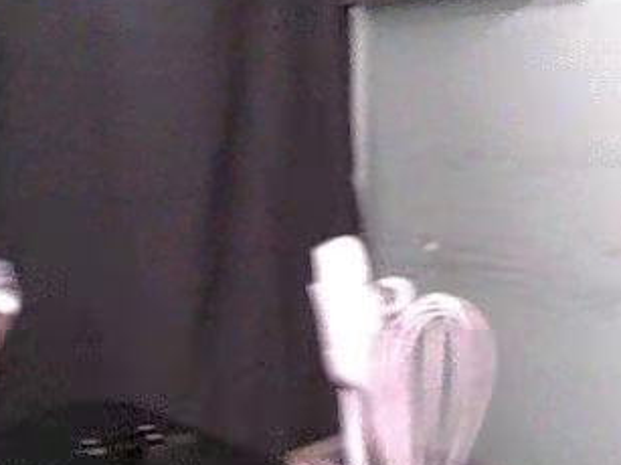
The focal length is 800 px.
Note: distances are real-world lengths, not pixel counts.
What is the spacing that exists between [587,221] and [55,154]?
568mm

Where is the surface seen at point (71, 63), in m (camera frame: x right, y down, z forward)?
(-0.256, -0.180, 0.845)

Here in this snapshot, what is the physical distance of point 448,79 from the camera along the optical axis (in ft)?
3.092

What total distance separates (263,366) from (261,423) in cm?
7.7

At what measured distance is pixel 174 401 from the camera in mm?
965

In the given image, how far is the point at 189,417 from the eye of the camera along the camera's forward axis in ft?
3.212

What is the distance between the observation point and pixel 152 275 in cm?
92.7

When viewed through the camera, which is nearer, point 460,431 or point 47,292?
point 460,431

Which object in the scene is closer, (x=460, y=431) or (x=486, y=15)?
(x=460, y=431)

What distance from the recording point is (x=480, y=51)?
2.994 ft

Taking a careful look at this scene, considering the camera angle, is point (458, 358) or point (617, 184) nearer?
point (458, 358)

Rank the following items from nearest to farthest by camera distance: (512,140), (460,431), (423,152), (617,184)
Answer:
1. (460,431)
2. (617,184)
3. (512,140)
4. (423,152)

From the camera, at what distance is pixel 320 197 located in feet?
3.283

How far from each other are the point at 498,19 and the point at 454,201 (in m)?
0.208

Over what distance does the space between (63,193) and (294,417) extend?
0.415 m

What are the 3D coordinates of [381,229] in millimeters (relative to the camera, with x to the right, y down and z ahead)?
(89, -3, 1021)

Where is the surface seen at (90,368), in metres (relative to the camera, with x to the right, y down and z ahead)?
(-0.254, 0.158, 0.900)

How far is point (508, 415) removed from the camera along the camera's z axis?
93.0 cm

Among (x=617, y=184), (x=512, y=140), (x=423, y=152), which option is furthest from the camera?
(x=423, y=152)

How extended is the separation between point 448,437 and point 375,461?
0.038 metres

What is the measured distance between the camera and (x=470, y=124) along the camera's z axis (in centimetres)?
92.8

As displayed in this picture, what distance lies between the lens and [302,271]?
1014 mm

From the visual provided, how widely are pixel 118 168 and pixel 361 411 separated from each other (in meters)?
0.586
